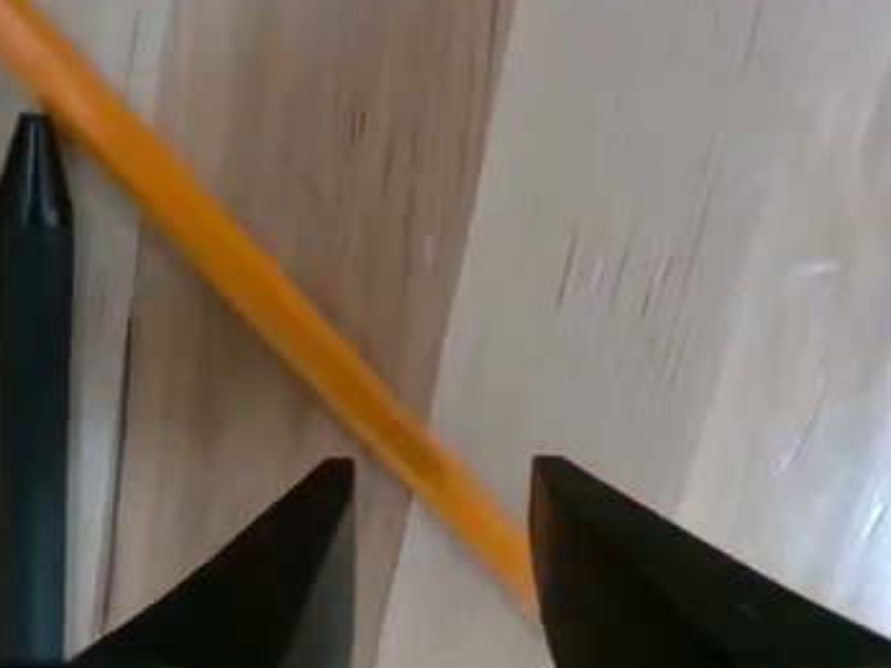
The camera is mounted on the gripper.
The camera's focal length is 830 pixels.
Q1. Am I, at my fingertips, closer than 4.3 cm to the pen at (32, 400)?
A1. no

